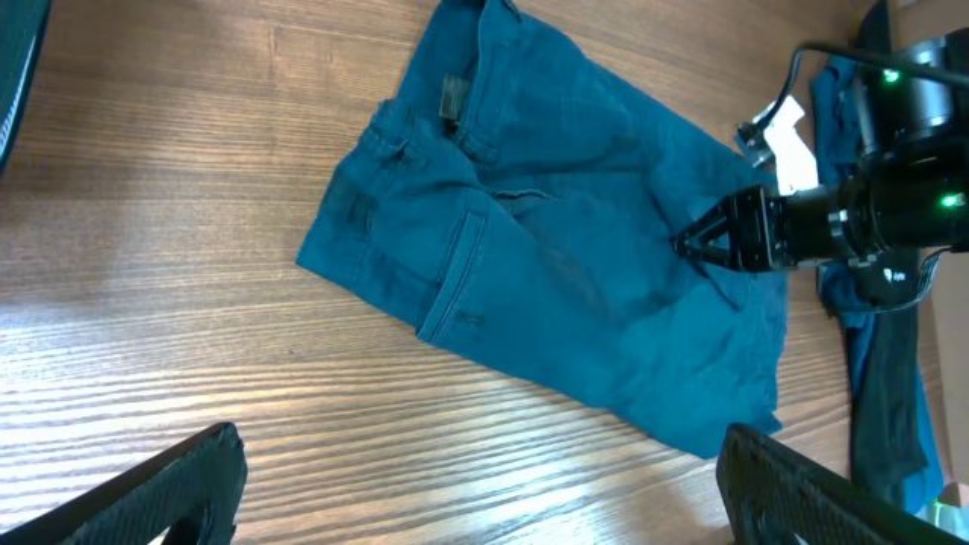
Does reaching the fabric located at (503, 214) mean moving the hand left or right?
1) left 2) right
2) right
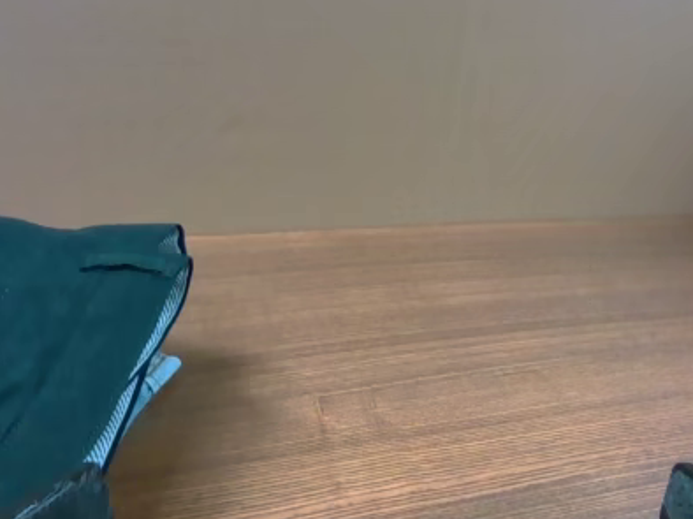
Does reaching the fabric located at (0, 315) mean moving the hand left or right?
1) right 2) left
2) left
